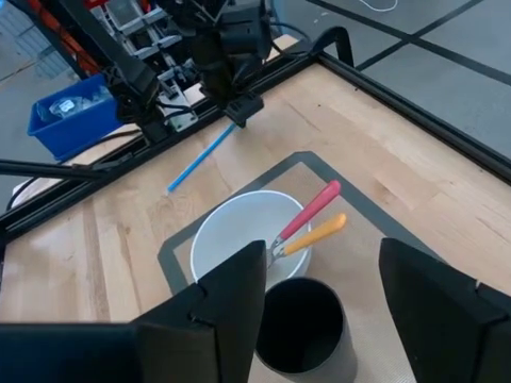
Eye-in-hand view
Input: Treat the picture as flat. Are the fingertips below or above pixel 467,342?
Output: above
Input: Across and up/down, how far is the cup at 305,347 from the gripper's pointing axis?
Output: right: 5 millimeters, then down: 215 millimeters
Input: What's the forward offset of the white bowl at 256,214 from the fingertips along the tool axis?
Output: 325 millimeters
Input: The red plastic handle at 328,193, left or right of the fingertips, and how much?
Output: right: 31 millimeters
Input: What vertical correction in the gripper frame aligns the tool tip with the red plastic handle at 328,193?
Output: down: 75 millimeters
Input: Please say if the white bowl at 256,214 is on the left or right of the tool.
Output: left
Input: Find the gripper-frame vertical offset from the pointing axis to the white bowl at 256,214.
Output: down: 132 millimeters
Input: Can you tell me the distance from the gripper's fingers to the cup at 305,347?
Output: 280 millimeters
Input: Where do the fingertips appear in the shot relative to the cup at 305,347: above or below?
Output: above
